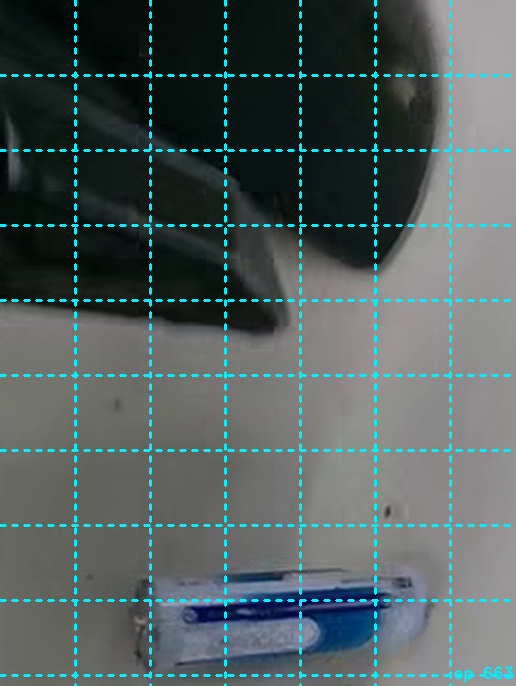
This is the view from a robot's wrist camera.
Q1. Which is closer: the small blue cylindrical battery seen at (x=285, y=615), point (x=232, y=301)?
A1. point (x=232, y=301)

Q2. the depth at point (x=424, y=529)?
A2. 0.142 m

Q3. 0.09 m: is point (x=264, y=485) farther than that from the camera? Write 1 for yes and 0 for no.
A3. 1

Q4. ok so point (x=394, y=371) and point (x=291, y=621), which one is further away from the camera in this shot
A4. point (x=394, y=371)

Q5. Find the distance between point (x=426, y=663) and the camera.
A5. 0.138 m

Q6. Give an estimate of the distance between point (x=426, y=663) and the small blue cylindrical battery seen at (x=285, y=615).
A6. 0.036 m

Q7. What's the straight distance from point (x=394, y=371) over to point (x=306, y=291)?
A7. 0.021 m

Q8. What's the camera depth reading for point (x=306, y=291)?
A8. 0.138 m

